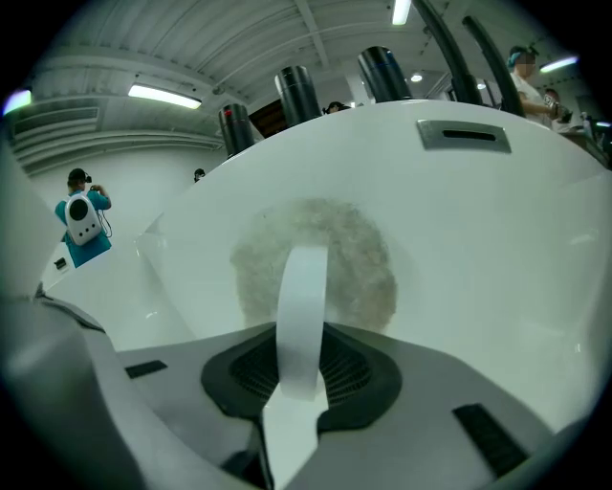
### How far does the camera sit from the spot at (207,165)? (in feet) No need to be exact. Tell me briefly.
It's about 9 feet away.

### What's the z-distance of the spot at (191,174) from the camera? (in feet) No need to be exact. Tell me briefly.
The spot at (191,174) sits about 8 feet away.

### How far is the spot at (191,174) from the spot at (207,165)? (in feet) No need to be exact. Tell me briefly.
roughly 2 feet

